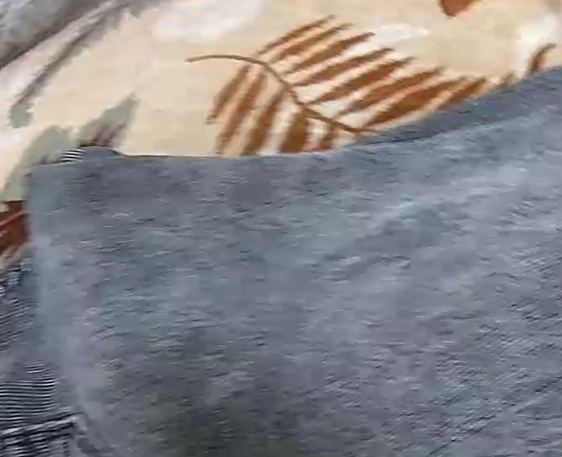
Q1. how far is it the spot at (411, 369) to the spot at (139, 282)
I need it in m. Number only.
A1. 0.082

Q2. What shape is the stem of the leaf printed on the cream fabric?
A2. The stem is a long, wavy curve.

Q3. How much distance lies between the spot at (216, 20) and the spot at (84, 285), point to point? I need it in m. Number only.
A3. 0.227

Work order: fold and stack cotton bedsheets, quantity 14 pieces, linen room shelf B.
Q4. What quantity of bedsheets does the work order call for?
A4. 14 pieces

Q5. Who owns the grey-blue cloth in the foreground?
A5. I can't tell from the photo who owns it.

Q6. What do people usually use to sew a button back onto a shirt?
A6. A needle and thread

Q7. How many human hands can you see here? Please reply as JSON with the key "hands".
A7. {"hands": 0}

